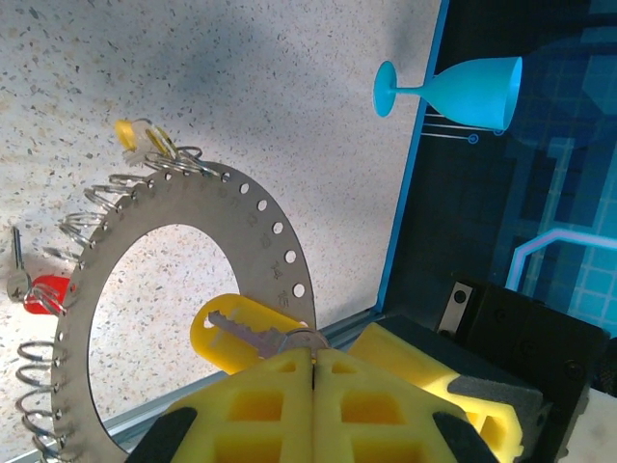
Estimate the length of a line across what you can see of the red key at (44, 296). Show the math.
Real size ≈ 2.3 cm
Endpoints: (39, 314), (52, 275)
Size in pixels = √((52 - 39)² + (314 - 275)²) = 41 px
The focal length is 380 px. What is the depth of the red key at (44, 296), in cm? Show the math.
Depth = focal length · real size / size in pixels = 380 · 2.3 / 41 = 21.3 cm
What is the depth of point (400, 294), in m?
0.741
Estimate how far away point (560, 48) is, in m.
0.605
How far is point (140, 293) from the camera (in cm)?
27.4
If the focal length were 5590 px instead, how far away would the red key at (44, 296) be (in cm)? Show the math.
Depth = focal length · real size / size in pixels = 5590 · 2.3 / 41 = 313.6 cm
